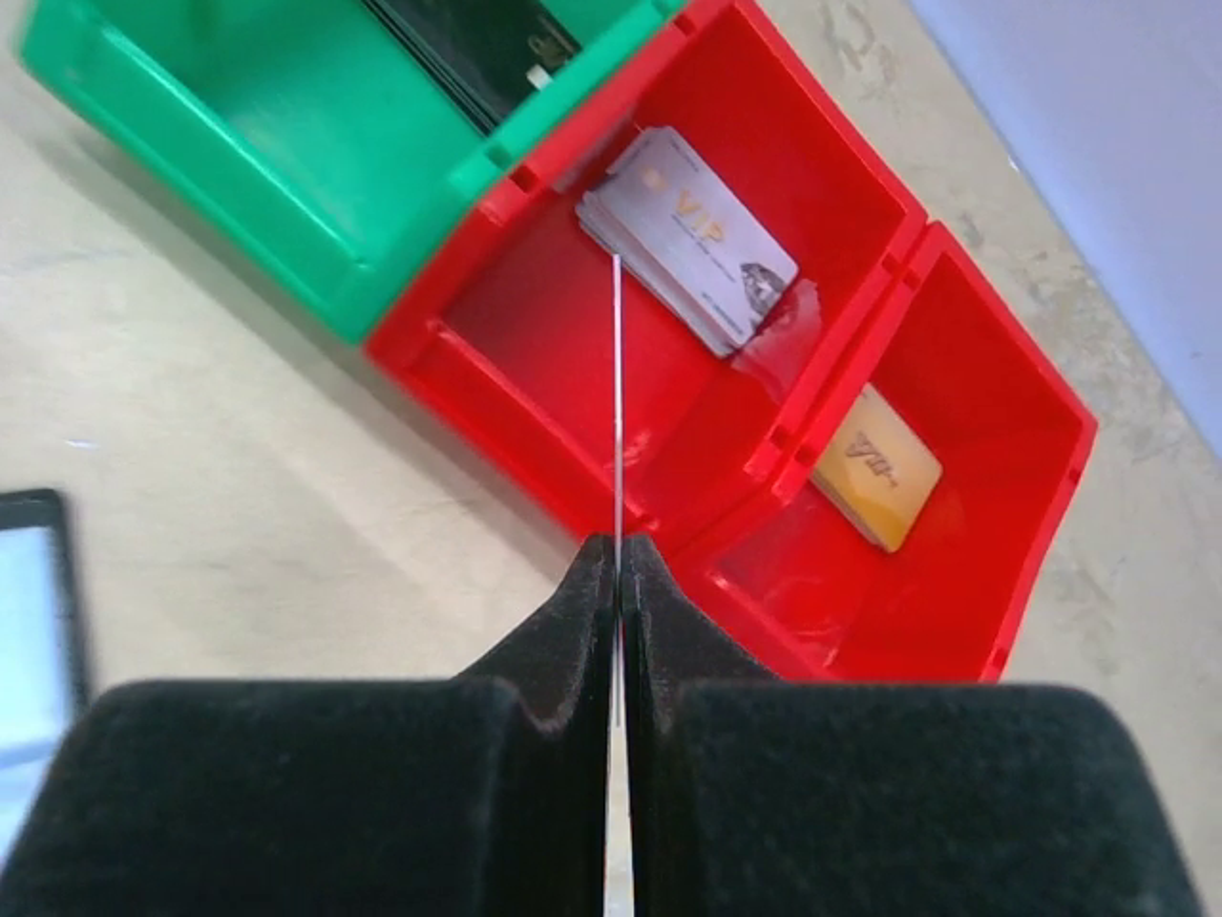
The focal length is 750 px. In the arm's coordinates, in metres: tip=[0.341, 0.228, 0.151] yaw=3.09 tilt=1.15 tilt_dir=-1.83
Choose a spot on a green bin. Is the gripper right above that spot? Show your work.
Green bin: pixel (287, 113)
Spot straight below the gripper: (460, 585)
Offset right in the image ≈ -0.072 m
Offset up in the image ≈ 0.166 m
Image right, in the arm's axes = (cos(yaw), sin(yaw)) = (cos(3.09), sin(3.09)) = (-0.999, 0.052)
Image up, in the arm's axes = (-sin(yaw), cos(yaw)) = (-0.052, -0.999)
Move = offset right × image right + offset up × image up = -0.072 × (-0.999, 0.052) + 0.166 × (-0.052, -0.999) = (0.063, -0.170) m
Goal = tip + move = (0.341, 0.228) + (0.063, -0.170) = (0.404, 0.058) m
Length of the move = √(0.063² + (-0.170)²) = 0.181 m
Lined up (within 0.02 m)? 0.181 ≥ 0.02, so no
